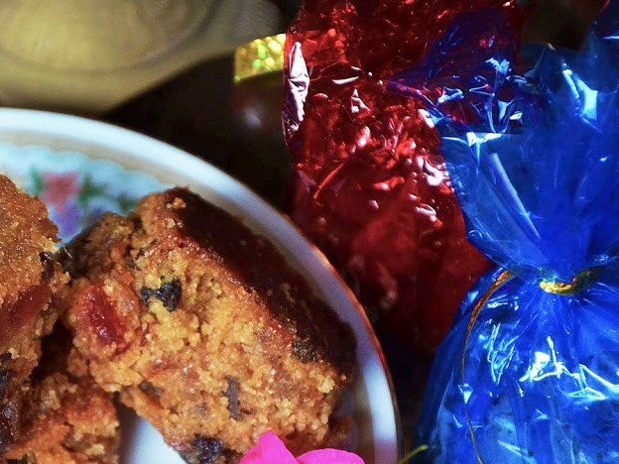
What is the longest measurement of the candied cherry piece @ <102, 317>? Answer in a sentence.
I'd put the candied cherry piece @ <102, 317> at 0.012 m.
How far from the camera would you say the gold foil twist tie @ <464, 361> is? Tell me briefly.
Looks like 0.284 m.
